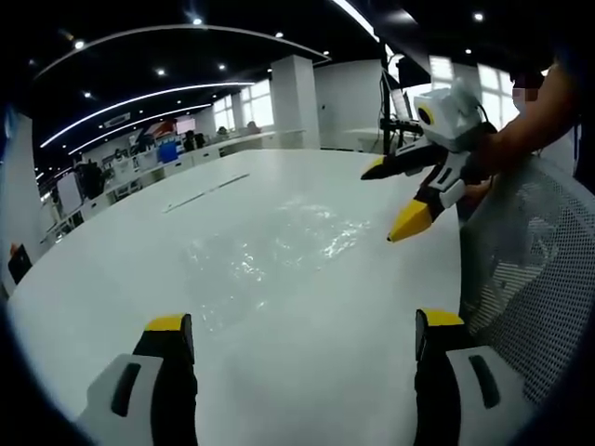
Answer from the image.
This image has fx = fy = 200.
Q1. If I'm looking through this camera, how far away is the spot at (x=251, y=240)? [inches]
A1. About 11.0 inches.

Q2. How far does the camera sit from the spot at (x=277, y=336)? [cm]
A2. About 14.5 centimeters.

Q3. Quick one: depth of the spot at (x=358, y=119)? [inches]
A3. About 147.2 inches.

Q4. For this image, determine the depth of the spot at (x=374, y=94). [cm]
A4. About 328.0 centimeters.

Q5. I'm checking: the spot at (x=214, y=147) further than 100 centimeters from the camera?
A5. Yes.

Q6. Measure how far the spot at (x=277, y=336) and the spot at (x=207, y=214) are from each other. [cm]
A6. About 31.3 centimeters.

